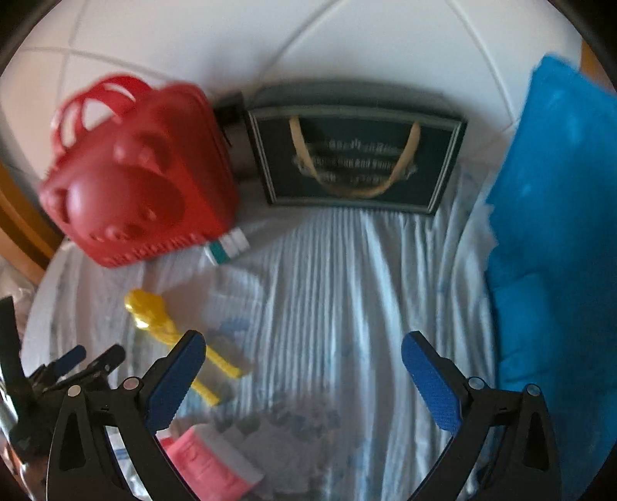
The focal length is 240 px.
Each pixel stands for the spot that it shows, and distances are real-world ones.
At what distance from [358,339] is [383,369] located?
0.045 metres

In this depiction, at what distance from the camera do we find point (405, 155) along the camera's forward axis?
0.244 m

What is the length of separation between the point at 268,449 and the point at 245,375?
3.74 inches

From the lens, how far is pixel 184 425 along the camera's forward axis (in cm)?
21.9

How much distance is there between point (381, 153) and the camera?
0.253m

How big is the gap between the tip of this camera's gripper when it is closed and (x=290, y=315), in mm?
163

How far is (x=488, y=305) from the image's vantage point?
236 millimetres

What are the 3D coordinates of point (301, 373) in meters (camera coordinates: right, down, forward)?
(-0.002, 0.126, 0.249)

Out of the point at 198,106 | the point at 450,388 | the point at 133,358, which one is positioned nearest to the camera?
the point at 450,388

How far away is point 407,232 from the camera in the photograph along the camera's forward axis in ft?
1.069

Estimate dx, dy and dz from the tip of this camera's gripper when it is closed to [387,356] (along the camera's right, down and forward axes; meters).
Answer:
(0.092, 0.070, 0.111)

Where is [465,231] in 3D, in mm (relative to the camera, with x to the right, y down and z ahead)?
(249, -47, 303)

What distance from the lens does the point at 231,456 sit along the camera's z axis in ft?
0.611

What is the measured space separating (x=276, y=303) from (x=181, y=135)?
236 mm

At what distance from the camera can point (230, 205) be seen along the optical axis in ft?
1.143

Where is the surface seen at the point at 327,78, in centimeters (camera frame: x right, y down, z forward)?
(3.7, -29.1, 29.3)

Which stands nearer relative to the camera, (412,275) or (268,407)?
(268,407)

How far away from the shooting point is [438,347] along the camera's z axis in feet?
0.749

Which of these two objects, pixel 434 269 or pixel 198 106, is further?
pixel 434 269

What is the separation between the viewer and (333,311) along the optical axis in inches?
11.18

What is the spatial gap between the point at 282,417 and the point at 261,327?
11.3cm

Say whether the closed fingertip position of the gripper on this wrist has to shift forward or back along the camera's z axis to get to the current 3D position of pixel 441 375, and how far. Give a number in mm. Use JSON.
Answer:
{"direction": "back", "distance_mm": 59}

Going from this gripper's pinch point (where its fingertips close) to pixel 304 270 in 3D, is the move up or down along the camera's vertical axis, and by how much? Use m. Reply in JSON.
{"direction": "up", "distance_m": 0.025}

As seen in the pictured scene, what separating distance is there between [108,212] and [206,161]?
145mm

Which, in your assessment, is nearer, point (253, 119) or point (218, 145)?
point (253, 119)

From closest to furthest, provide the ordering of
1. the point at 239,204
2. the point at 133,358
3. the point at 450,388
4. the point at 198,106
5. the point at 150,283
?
the point at 450,388
the point at 198,106
the point at 133,358
the point at 150,283
the point at 239,204
